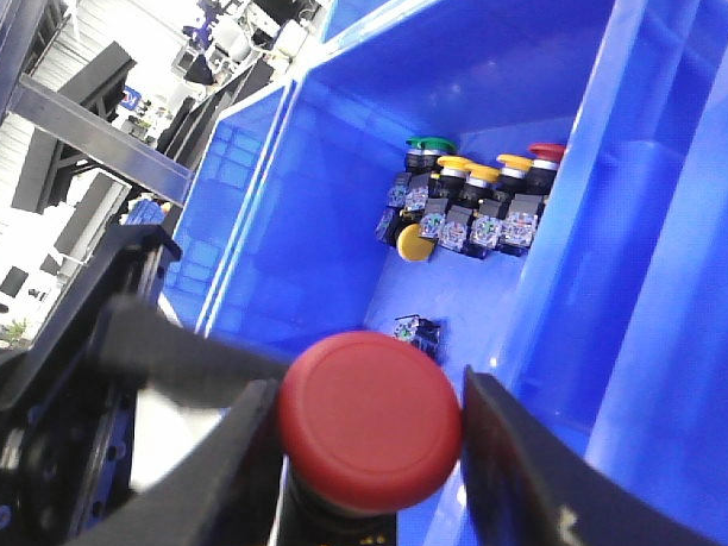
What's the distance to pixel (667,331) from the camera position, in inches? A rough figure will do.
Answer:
It's roughly 6 inches from the lens.
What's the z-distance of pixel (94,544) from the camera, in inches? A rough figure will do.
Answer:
Around 3 inches.
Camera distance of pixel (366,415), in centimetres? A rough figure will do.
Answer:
Maybe 10 centimetres.
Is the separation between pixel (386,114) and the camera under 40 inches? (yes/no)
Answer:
Yes.
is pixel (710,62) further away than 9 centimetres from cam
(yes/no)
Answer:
Yes.
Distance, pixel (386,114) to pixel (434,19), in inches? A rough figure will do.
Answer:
It comes to 8 inches.
